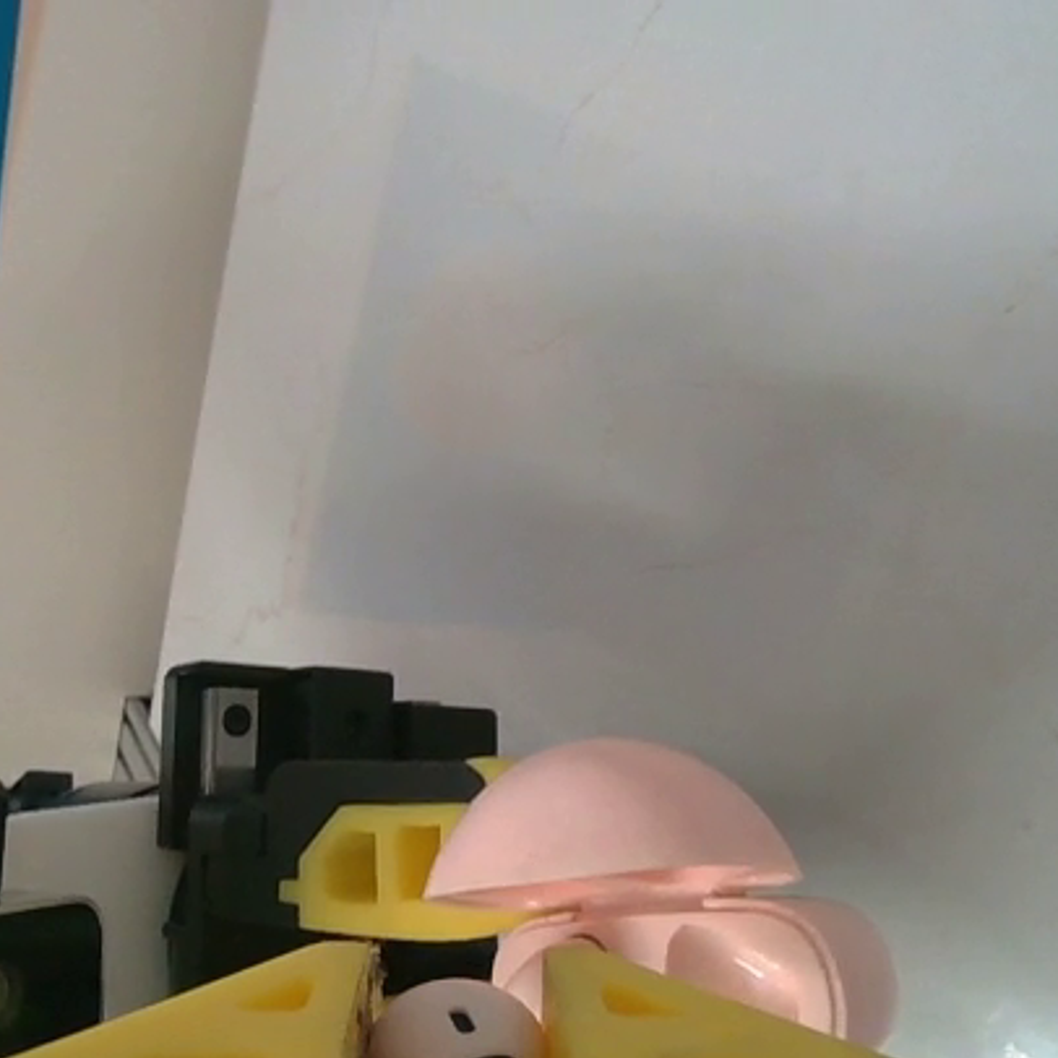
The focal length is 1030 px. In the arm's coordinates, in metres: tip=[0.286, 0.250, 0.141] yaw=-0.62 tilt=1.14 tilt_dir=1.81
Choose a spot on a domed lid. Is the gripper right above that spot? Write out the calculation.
Domed lid: pixel (603, 822)
Where the gripper would land: (718, 964)
Offset right in the image ≈ -0.005 m
Offset up in the image ≈ 0.015 m
Image right, in the arm's axes = (cos(yaw), sin(yaw)) = (cos(-0.62), sin(-0.62)) = (0.814, -0.581)
Image up, in the arm's axes = (-sin(yaw), cos(yaw)) = (0.581, 0.814)
Move = offset right × image right + offset up × image up = -0.005 × (0.814, -0.581) + 0.015 × (0.581, 0.814) = (0.005, 0.015) m
New position = tip + move = (0.286, 0.250) + (0.005, 0.015) = (0.291, 0.265) m
Distance to move = √(0.005² + 0.015²) = 0.016 m
Lined up (within 0.02 m)? 0.016 < 0.02, so yes
